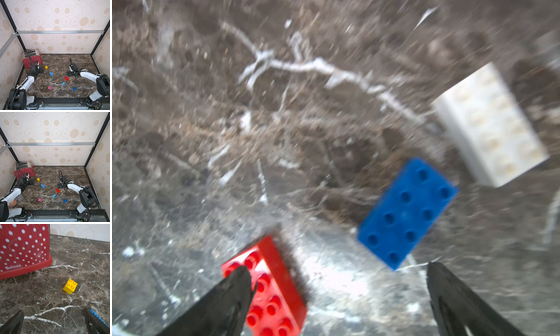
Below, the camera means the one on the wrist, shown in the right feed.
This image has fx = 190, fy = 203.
teleop check: sideways distance from claw to the blue long brick @ <407, 213> in inches? Number only. Positive means right.
Answer:
1.6
Camera view: the red brick @ <272, 291> left or right of the gripper?
Answer:
left
Give the straight-line distance between the white brick @ <489, 125> and the tool tip. Use inches. Number only.
Answer:
4.7
How far in front of the end effector tip, along its axis, is the blue long brick @ <407, 213> in inches? Number only.
Answer:
1.2
how far forward must the claw go to be level with the red brick @ <272, 291>
Use inches. Number only.
Answer:
0.6
